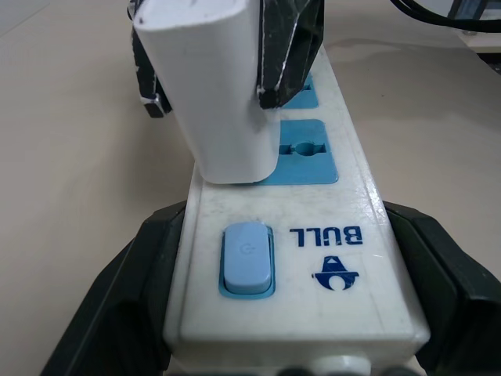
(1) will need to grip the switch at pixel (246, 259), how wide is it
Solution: 1.1cm.
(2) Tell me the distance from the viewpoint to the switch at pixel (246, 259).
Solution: 7.2cm.
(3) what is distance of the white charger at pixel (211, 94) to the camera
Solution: 6.4cm.
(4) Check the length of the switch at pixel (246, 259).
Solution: 1.8cm.
